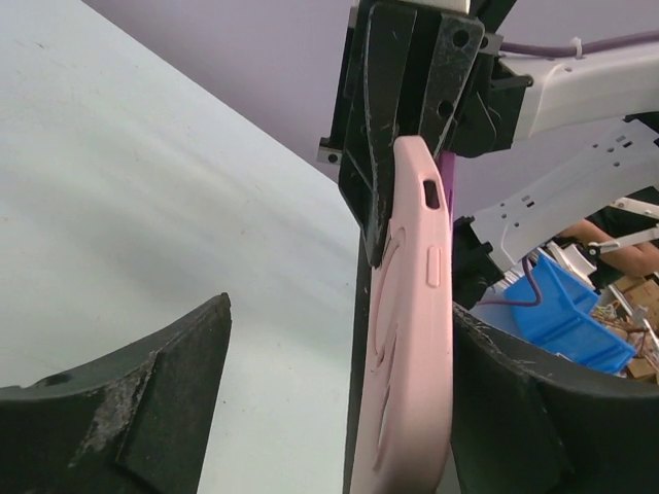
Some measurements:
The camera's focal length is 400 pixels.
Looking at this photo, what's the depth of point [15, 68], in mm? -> Looks like 404 mm.
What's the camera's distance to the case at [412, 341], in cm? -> Depth: 10.9 cm.
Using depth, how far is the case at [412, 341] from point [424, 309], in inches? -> Close to 0.4 in.
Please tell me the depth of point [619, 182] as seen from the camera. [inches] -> Somewhere near 15.8 in.
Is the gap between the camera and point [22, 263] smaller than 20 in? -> Yep.
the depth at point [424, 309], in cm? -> The camera is 11.5 cm from point [424, 309].
